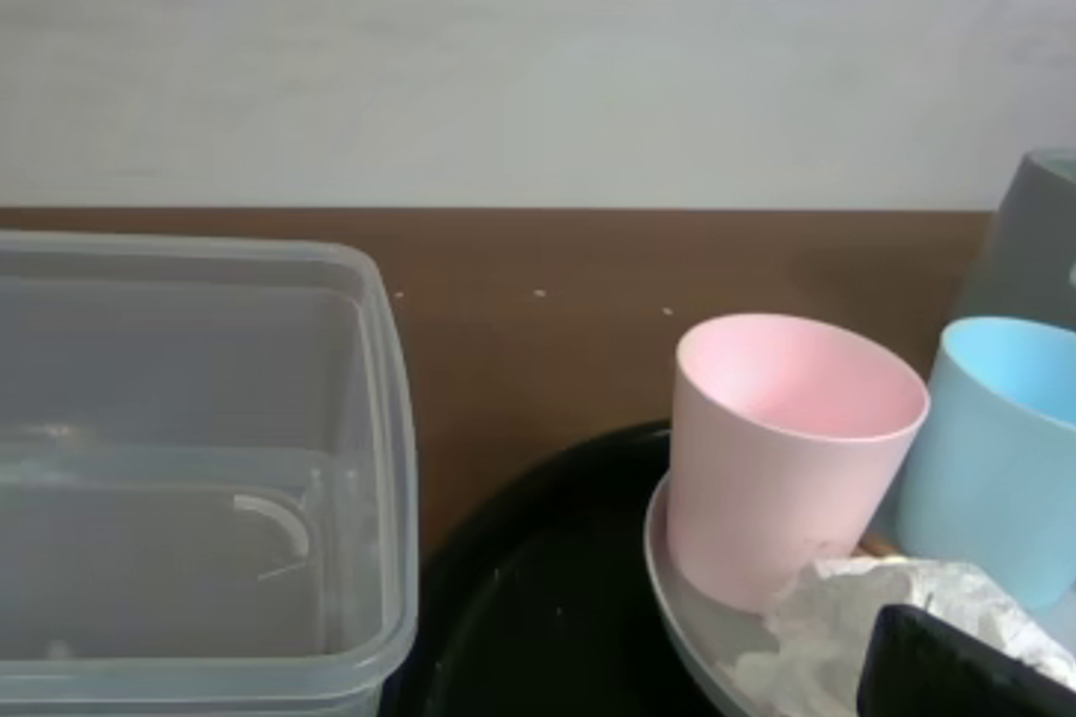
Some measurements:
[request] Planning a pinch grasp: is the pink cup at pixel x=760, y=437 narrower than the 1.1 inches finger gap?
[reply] No.
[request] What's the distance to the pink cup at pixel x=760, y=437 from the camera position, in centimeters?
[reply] Roughly 29.1 centimeters.
